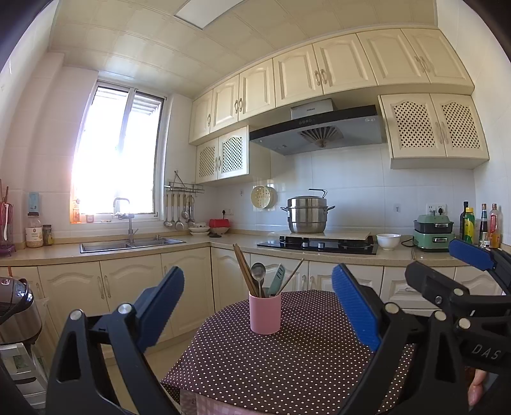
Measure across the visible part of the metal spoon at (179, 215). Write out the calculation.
True size: about 37.2 cm
Edges: (179, 193), (179, 230)
Apparent size = 230 - 193 = 37 px
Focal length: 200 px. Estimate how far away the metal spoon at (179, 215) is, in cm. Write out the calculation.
Depth = focal length * true size / apparent size = 200 * 37.2 / 37 = 201.1 cm
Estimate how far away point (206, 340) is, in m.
0.398
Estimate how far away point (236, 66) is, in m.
1.451
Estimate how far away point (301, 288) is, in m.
1.037
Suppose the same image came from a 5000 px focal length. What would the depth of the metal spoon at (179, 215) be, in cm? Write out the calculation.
Depth = focal length * true size / apparent size = 5000 * 37.2 / 37 = 5027.0 cm
